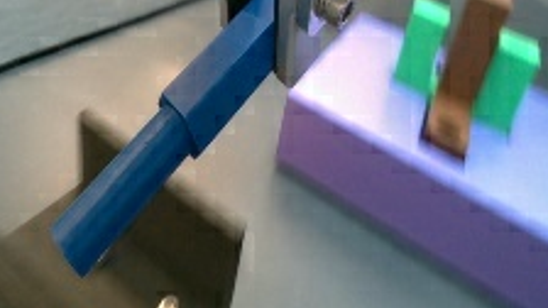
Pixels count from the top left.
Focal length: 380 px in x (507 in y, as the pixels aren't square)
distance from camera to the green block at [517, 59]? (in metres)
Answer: 0.300 m
